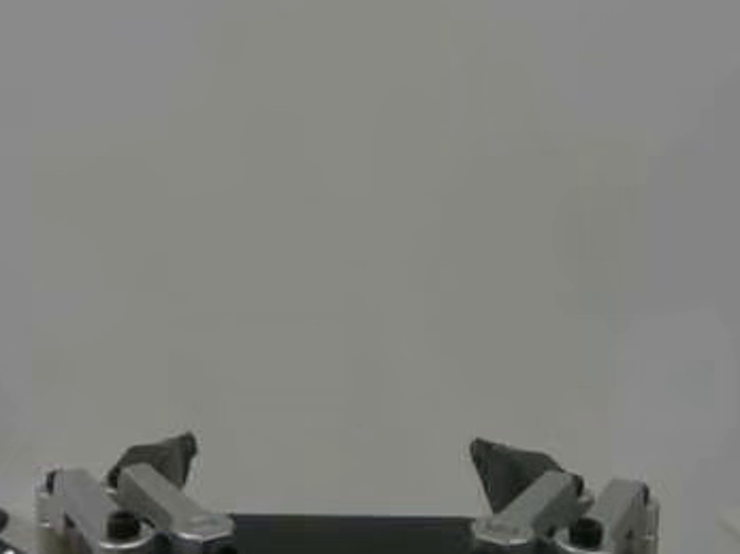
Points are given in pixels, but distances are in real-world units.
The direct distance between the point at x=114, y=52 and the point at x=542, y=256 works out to forty-six centimetres.
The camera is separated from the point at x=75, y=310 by sixty-nine centimetres.
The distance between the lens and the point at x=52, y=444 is seventy centimetres.
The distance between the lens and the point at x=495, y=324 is sixty-seven centimetres.
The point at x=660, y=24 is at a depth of sixty-six centimetres.
